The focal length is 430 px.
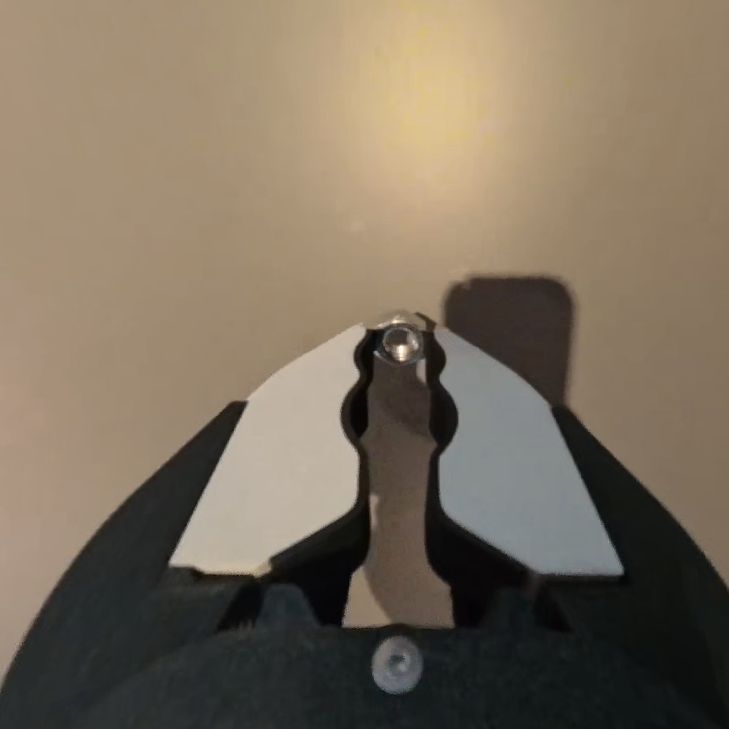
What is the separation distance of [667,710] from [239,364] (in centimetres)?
17.4

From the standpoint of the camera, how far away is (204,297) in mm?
185

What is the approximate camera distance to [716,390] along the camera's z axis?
15.2cm

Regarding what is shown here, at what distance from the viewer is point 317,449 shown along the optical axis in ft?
0.274

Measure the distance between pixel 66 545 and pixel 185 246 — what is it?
18.0 centimetres

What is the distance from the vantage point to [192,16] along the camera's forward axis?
15.3 centimetres

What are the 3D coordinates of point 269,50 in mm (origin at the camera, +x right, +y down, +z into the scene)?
(-31, -107, 151)

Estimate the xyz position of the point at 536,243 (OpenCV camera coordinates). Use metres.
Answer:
(0.062, -0.043, 0.151)

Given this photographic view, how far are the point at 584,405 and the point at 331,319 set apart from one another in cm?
10.6

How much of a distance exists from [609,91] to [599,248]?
0.160ft

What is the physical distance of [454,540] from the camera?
7.0 centimetres

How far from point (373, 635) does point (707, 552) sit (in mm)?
195

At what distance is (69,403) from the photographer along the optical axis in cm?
21.6

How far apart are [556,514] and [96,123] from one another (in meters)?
0.202

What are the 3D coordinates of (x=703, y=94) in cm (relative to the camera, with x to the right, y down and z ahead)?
(10.7, -8.5, 12.6)

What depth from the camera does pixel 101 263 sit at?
0.190 m

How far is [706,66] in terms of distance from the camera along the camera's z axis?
12.4 cm

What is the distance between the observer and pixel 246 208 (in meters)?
0.170
